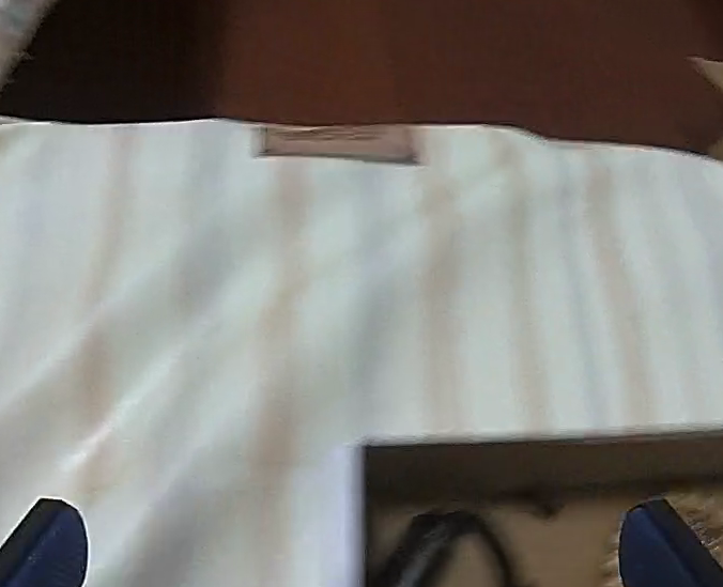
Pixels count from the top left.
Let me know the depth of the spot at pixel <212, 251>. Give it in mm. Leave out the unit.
259

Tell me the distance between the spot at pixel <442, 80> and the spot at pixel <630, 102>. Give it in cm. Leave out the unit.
31.4

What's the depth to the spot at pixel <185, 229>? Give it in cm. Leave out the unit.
26.3

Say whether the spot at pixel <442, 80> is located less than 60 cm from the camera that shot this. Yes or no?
no

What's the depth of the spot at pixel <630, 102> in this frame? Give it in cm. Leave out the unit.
97.1

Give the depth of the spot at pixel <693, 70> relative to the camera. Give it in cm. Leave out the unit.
103.1

